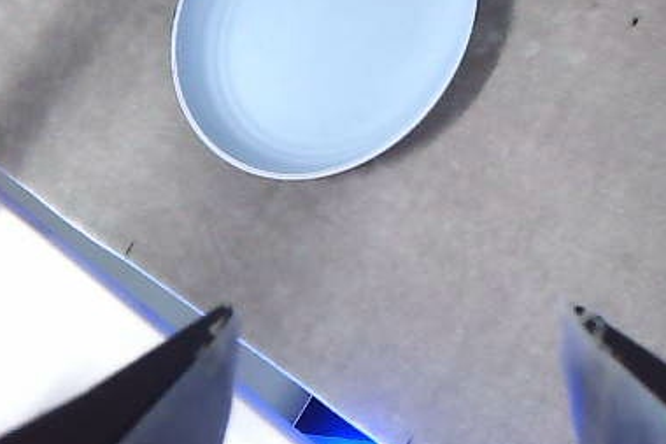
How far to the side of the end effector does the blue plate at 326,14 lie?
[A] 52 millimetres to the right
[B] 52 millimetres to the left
[B] 52 millimetres to the left
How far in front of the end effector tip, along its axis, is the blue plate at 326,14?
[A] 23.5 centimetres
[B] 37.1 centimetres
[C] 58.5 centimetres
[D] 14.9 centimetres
[B] 37.1 centimetres
